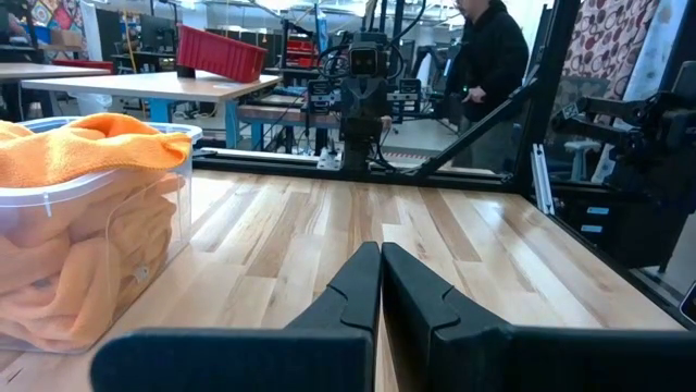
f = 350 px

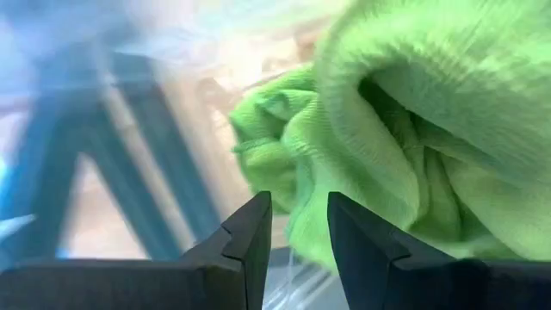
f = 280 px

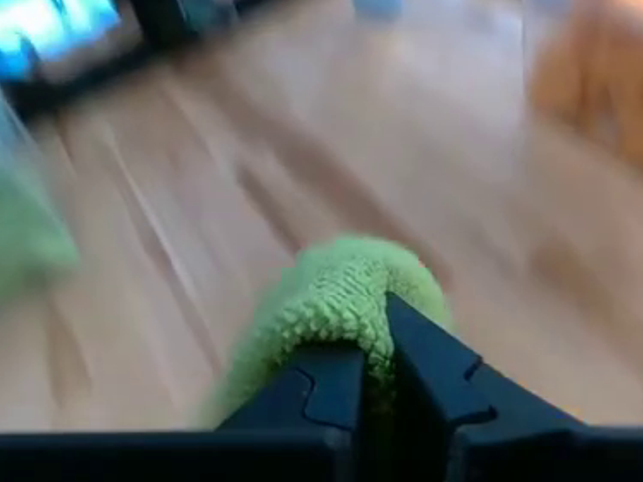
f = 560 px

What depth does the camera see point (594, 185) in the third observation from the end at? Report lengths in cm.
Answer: 79.5 cm
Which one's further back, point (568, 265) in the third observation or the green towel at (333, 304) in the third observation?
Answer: point (568, 265) in the third observation
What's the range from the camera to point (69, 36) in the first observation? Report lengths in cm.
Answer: 359.4 cm
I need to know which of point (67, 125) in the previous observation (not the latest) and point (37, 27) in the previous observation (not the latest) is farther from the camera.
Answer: point (67, 125) in the previous observation (not the latest)
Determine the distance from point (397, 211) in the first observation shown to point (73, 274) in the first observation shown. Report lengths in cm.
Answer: 46.1 cm
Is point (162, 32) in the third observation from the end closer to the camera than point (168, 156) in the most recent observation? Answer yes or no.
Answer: no
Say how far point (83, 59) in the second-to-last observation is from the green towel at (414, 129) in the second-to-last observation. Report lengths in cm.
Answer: 23.5 cm
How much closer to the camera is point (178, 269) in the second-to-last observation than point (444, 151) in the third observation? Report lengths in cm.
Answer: 46.3 cm
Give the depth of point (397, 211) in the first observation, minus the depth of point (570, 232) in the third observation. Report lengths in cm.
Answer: 19.7 cm
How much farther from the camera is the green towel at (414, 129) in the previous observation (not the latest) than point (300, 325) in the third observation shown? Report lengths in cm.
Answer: 4.4 cm
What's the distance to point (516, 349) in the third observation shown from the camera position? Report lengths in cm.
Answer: 37.7 cm
